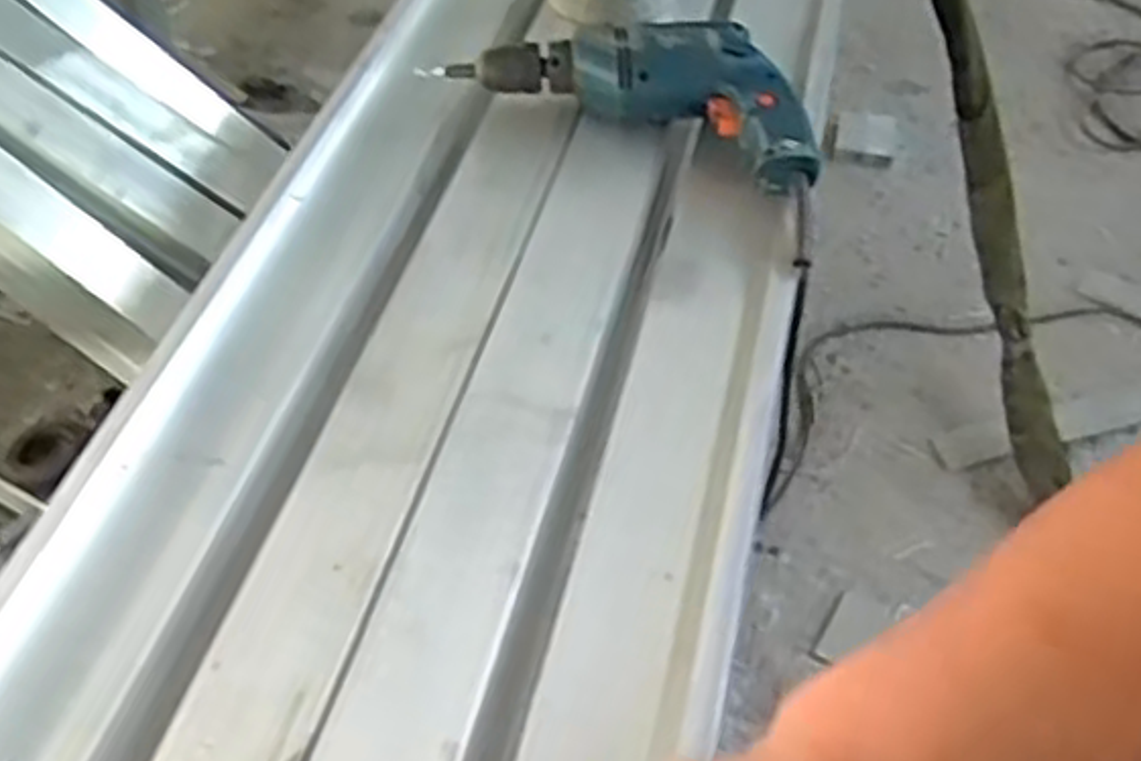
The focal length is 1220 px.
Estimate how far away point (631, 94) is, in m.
0.897
